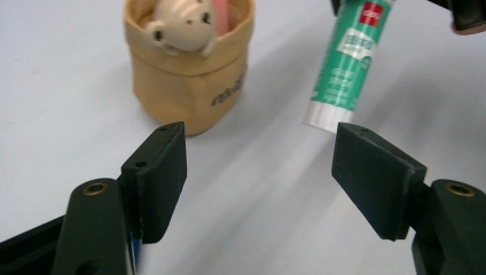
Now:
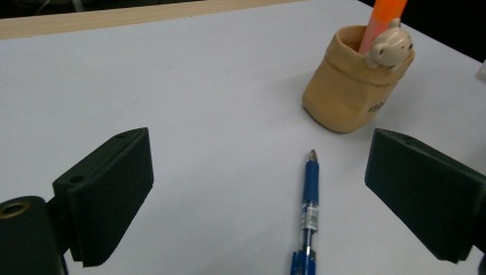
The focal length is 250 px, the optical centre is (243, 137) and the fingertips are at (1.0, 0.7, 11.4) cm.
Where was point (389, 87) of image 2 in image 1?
[227, 68]
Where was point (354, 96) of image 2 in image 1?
[179, 93]
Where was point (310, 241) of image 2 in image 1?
out of view
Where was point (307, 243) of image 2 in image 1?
out of view
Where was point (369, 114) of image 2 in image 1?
[217, 106]
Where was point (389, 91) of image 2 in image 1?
[237, 69]
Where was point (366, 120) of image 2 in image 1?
[218, 113]
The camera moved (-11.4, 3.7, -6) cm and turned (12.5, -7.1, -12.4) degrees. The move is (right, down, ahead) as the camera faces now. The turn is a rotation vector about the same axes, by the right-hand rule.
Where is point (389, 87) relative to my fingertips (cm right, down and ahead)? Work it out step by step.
Same point in image 1: (227, 68)
Lens distortion: small
With the camera's turn undone = (227, 68) rotated by (-12.5, 7.1, 12.4) degrees = (267, 125)
Shift in x = 267 − 389 = -122 px
Pixels from centre = 267 − 243 = 24 px
Depth = (focal length × move right − pixels from centre × move ahead) / shift = (250 × (-11.4) − 24 × (-6)) / (-122) = (-2850 − (-144)) / (-122) = -2706 / (-122) = 22.2 cm
Right of the camera = (x − centre x) × depth / focal length = (389 − 243) × 22.2 / 250 = 13.0 cm
Down from the camera = (y − centre y) × depth / focal length = (87 − 137) × 22.2 / 250 = -4.4 cm
Offset = (right, down, depth) − fingertips = (13.0, -4.4, 22.2) − (1.0, 0.7, 11.4) = (12.0, -5.1, 10.8) cm
Between the fingers? no
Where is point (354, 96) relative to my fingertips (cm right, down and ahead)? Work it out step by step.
Same point in image 1: (179, 93)
Lens distortion: small
With the camera's turn undone = (179, 93) rotated by (-12.5, 7.1, 12.4) degrees = (217, 139)
Shift in x = 217 − 354 = -137 px
Pixels from centre = 217 − 243 = -26 px
Depth = (focal length × move right − pixels from centre × move ahead) / shift = (250 × (-11.4) − (-26) × (-6)) / (-137) = (-2850 − 156) / (-137) = -3006 / (-137) = 21.9 cm
Right of the camera = (x − centre x) × depth / focal length = (354 − 243) × 21.9 / 250 = 9.7 cm
Down from the camera = (y − centre y) × depth / focal length = (96 − 137) × 21.9 / 250 = -3.6 cm
Offset = (right, down, depth) − fingertips = (9.7, -3.6, 21.9) − (1.0, 0.7, 11.4) = (8.7, -4.3, 10.5) cm
Between the fingers? no
